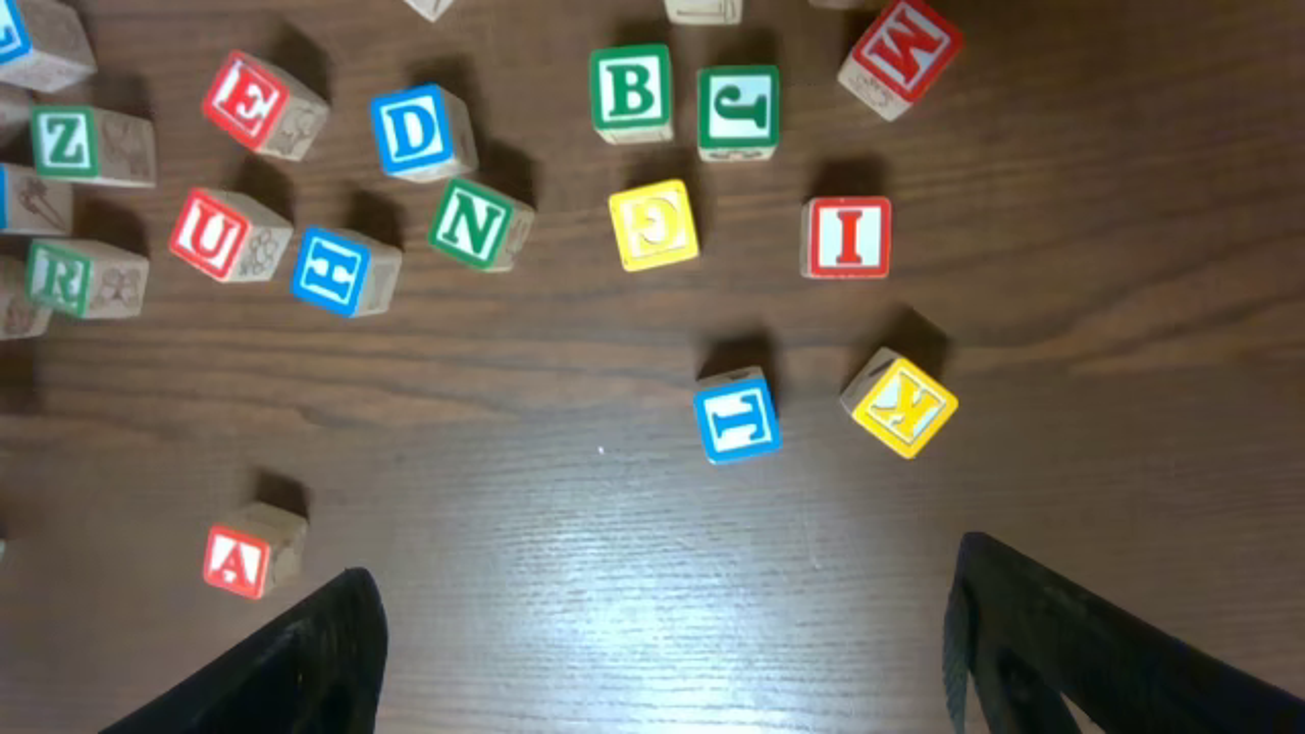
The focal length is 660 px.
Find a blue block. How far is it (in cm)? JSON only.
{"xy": [731, 406], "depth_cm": 26.5}
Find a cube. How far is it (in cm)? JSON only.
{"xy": [900, 404], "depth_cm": 25.8}
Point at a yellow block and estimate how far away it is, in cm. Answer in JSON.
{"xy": [649, 211], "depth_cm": 25.7}
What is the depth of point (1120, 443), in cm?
28.1
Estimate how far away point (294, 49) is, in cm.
29.3
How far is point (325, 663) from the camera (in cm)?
8.0
